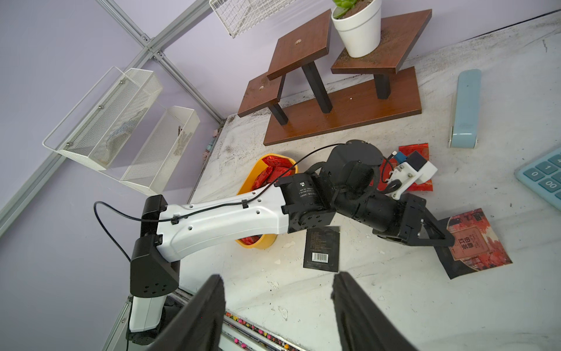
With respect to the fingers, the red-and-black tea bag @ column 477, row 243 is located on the right.
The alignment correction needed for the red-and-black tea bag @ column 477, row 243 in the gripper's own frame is 311 mm right and 143 mm down.
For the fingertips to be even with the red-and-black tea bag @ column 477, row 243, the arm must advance 167 mm.
